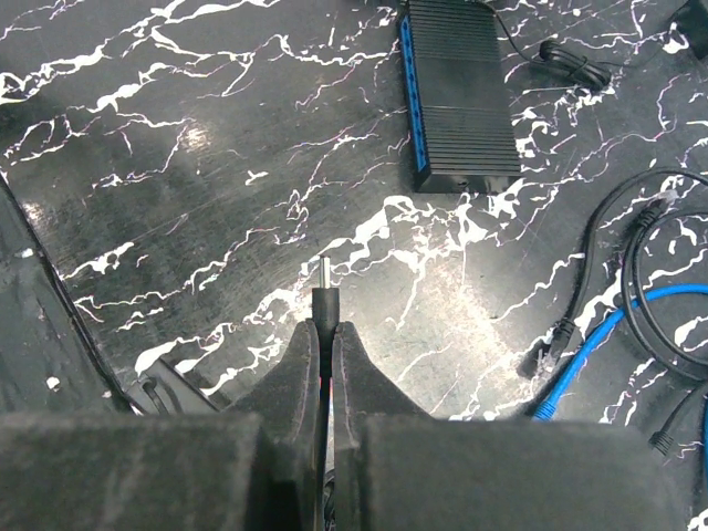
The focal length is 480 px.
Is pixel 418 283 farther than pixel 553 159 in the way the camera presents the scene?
No

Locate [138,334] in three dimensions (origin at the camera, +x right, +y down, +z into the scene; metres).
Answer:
(-0.125, 0.040, 0.272)

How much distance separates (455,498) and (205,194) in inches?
11.63

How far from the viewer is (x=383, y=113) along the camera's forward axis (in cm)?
34.5

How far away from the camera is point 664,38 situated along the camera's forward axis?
42.5 cm

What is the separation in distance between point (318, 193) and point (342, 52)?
11.4 centimetres

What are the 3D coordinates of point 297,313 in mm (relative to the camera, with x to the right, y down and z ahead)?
(-36, 30, 295)

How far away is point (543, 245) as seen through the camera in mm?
346

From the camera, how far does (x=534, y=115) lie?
0.374 metres

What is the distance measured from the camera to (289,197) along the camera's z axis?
314 mm

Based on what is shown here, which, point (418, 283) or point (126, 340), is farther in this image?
point (418, 283)

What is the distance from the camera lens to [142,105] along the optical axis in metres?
0.308

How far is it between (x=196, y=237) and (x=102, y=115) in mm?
102

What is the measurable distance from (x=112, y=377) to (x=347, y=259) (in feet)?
0.512

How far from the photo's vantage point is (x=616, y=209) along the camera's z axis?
0.368 m

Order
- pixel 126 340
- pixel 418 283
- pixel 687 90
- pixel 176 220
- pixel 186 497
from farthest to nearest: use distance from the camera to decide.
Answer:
pixel 687 90
pixel 418 283
pixel 176 220
pixel 126 340
pixel 186 497

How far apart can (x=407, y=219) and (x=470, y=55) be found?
12.6 centimetres

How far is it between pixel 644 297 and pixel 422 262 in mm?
160

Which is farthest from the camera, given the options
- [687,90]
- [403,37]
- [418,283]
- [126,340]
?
[687,90]

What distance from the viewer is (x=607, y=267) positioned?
353 mm

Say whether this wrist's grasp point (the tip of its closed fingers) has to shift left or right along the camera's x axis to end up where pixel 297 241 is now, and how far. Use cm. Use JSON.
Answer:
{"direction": "left", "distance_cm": 2.3}

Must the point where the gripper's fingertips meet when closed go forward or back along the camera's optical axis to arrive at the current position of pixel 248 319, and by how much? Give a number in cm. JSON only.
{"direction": "forward", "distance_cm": 13.9}

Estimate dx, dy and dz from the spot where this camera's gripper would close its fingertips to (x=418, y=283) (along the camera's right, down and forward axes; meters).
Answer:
(0.056, -0.007, 0.169)

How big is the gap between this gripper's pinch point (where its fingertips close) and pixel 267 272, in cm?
15.5

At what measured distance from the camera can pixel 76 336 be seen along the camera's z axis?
267mm

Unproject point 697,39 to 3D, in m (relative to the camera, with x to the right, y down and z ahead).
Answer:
(0.296, -0.195, 0.424)

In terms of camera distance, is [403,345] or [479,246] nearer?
[403,345]
